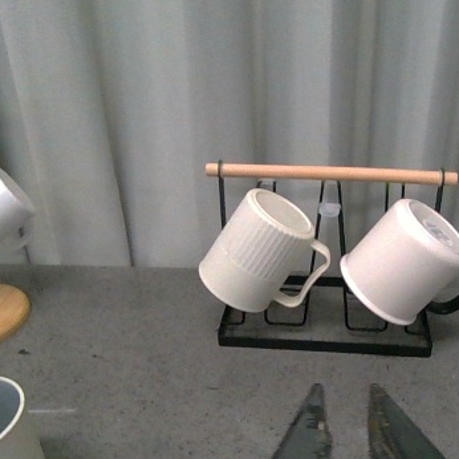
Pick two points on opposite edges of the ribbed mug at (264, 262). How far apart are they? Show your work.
Physical size ≈ 11.5 cm
Edges: (234, 309), (300, 210)
Size in the image = sqrt((300 - 234)^2 + (309 - 210)^2) = 119 px
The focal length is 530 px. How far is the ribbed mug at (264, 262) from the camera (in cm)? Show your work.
Depth = focal length * physical size / size in the image = 530 * 11.5 / 119 = 51.2 cm
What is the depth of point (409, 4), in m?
0.556
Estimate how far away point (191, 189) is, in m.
0.648
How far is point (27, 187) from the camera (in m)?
0.665
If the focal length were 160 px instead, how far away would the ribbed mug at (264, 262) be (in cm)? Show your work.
Depth = focal length * physical size / size in the image = 160 * 11.5 / 119 = 15.5 cm
